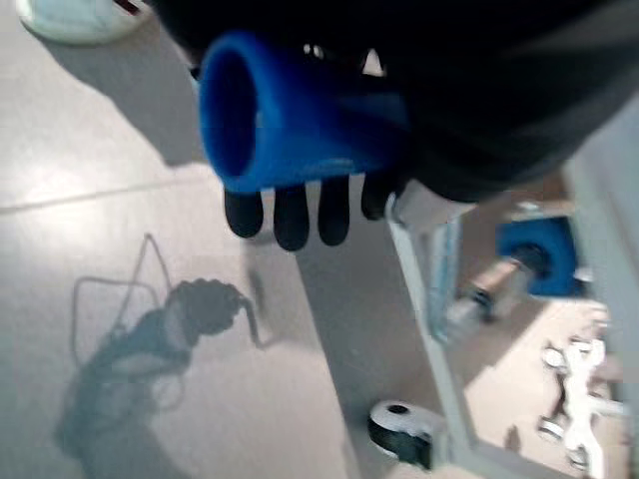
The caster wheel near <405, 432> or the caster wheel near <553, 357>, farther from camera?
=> caster wheel near <553, 357>
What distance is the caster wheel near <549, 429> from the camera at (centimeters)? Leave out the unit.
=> 94.8
